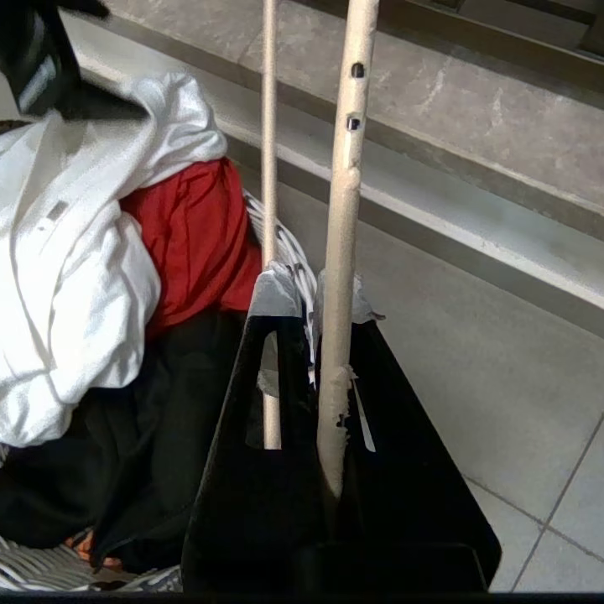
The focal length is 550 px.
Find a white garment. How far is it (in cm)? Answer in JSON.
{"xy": [50, 288], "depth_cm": 36.3}
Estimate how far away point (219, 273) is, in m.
0.448
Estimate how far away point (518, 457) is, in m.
0.653
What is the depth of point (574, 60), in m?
0.431
